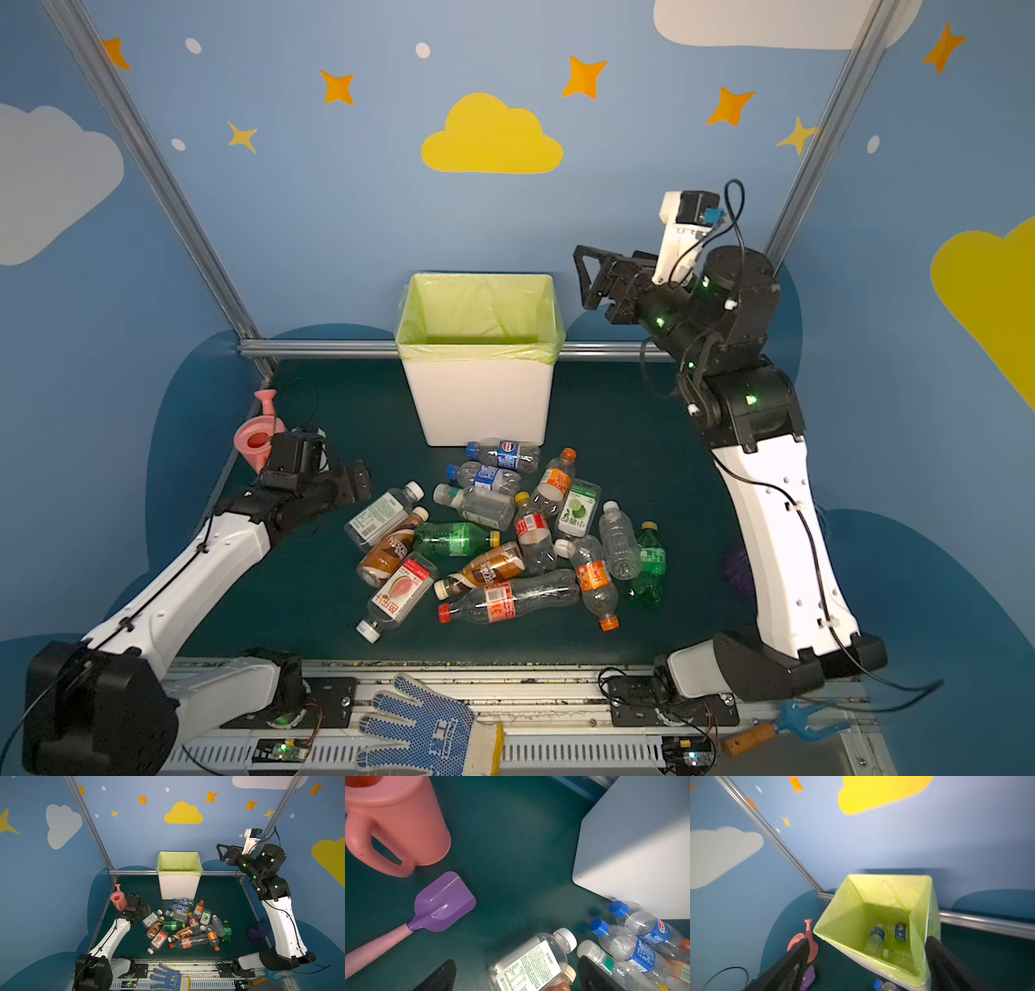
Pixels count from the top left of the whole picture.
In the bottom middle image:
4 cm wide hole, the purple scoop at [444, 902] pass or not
Nope
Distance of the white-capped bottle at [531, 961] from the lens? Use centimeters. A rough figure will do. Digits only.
19
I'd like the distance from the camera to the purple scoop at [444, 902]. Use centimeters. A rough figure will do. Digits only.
19
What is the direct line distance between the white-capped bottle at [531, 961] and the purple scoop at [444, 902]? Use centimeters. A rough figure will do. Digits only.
16
